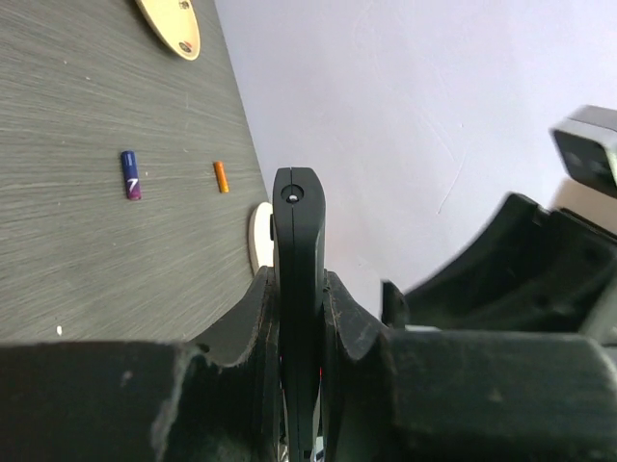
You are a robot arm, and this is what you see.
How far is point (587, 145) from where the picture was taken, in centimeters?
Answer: 20.0 cm
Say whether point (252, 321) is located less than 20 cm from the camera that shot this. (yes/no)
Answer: yes
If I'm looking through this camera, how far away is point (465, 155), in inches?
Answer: 27.6 in
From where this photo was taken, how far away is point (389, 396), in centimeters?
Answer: 3.6 cm
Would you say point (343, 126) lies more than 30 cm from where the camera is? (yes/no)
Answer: yes
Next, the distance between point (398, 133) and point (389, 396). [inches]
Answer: 28.6 in
